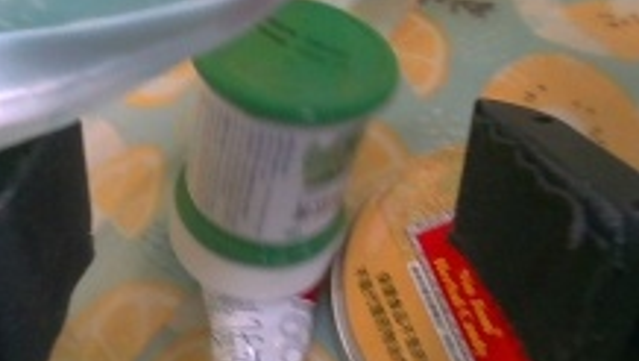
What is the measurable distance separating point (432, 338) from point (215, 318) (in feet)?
0.16

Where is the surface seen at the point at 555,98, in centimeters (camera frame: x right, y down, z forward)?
(6.6, -2.3, 19.4)

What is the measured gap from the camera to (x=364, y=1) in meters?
0.20

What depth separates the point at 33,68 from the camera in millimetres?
74

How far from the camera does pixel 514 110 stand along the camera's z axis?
0.358 feet

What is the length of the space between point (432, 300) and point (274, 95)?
62 mm

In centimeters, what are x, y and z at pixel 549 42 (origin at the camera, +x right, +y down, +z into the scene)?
(6.7, -4.1, 20.0)

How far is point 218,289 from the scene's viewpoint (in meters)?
0.14

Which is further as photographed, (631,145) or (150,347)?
(631,145)

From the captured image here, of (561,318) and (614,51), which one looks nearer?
(561,318)

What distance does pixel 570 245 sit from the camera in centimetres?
8.8

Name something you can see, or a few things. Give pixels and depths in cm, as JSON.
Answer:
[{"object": "green cap", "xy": [297, 60], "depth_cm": 12.1}, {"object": "red label", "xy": [476, 309], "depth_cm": 14.7}]

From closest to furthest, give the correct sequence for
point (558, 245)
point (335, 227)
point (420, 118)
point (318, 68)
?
1. point (558, 245)
2. point (318, 68)
3. point (335, 227)
4. point (420, 118)

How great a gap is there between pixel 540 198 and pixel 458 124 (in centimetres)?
9.4

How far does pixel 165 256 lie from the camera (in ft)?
0.52

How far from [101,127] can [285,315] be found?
0.239 ft

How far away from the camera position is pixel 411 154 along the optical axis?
18.0 centimetres

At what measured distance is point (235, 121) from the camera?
0.388 ft
